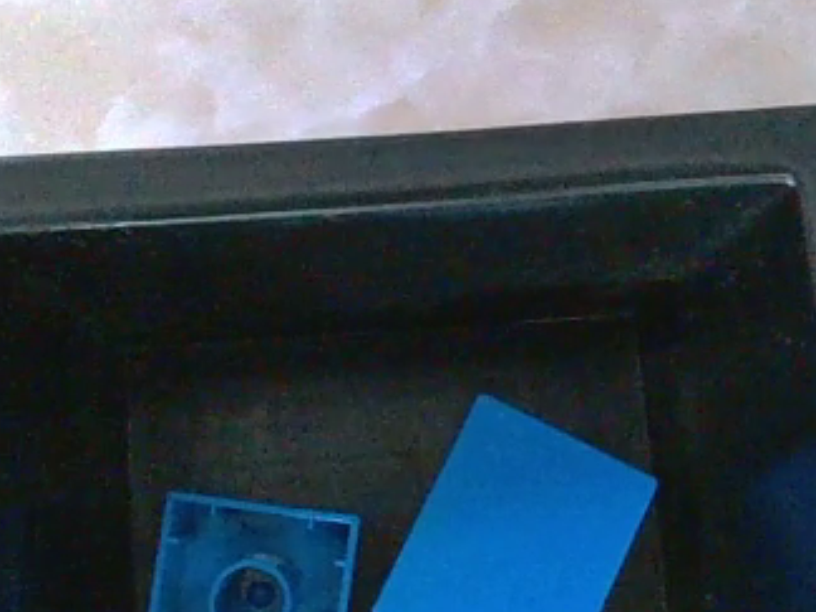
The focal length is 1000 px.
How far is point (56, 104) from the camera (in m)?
0.201
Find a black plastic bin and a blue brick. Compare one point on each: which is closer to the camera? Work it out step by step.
Black plastic bin: at (278, 323), depth ≈ 17.6 cm
Blue brick: at (512, 552), depth ≈ 15.3 cm
Compare the depths: 15.3 < 17.6
Answer: blue brick
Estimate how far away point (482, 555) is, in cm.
15.3
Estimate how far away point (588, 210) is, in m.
0.123
